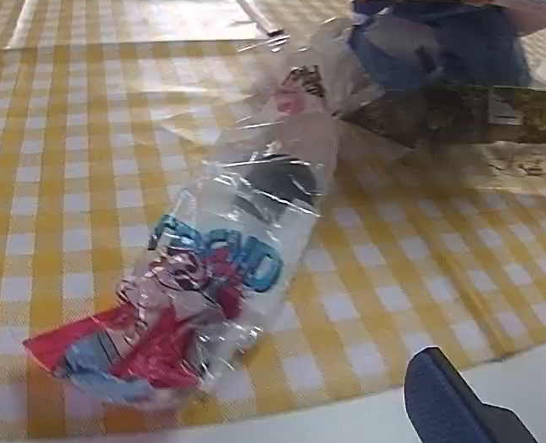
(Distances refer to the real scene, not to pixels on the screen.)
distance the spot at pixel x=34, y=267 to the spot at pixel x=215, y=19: 280 millimeters
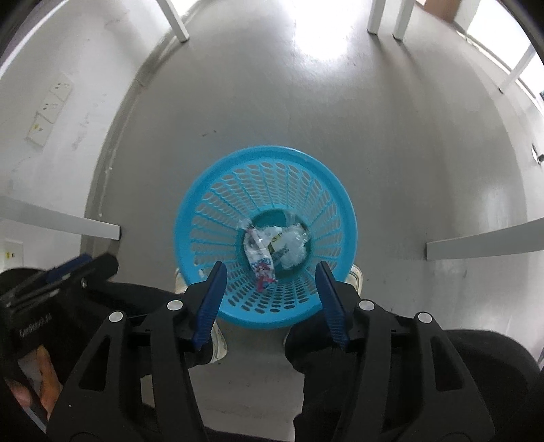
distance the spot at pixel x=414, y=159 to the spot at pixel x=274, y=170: 497 millimeters
